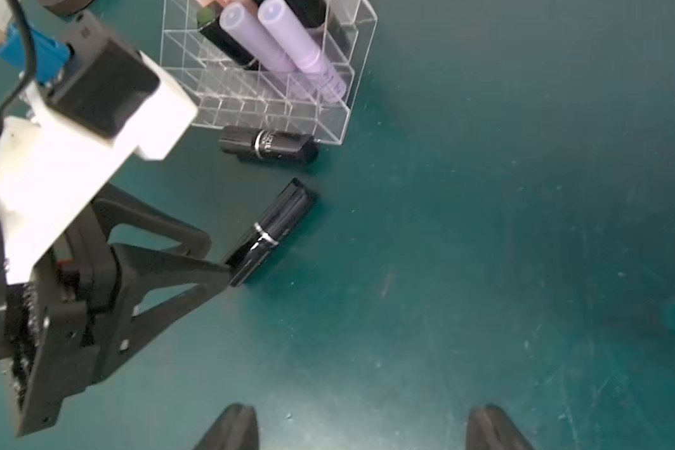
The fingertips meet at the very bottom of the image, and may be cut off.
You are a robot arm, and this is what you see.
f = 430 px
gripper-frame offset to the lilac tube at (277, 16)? 4.3 cm to the left, 6.1 cm up and 19.2 cm forward
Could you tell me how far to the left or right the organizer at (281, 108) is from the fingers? 5.4 cm to the left
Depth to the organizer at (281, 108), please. 32.2 cm
